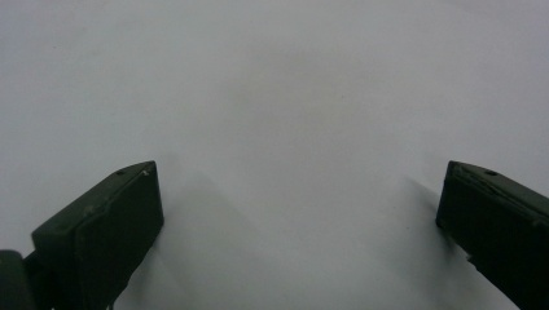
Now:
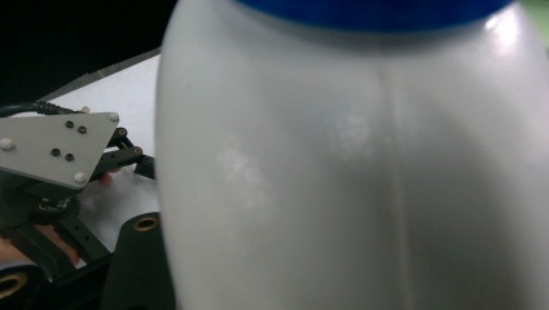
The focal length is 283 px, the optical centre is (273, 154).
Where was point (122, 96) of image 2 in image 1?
out of view
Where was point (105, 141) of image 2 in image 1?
moved
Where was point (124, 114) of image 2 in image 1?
out of view
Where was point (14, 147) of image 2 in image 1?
moved
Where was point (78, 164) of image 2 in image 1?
out of view
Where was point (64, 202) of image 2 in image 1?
out of view
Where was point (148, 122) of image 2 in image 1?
out of view
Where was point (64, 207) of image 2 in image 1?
moved
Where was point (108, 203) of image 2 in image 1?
out of view
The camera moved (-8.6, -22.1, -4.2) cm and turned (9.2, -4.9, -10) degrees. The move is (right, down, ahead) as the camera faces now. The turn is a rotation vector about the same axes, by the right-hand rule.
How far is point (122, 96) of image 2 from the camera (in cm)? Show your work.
Same point in image 1: out of view, so can't triangulate
Depth by eye ~ 36.3 cm
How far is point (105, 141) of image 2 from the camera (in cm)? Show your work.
Same point in image 1: it moved, so can't triangulate
Depth by eye ~ 18.5 cm
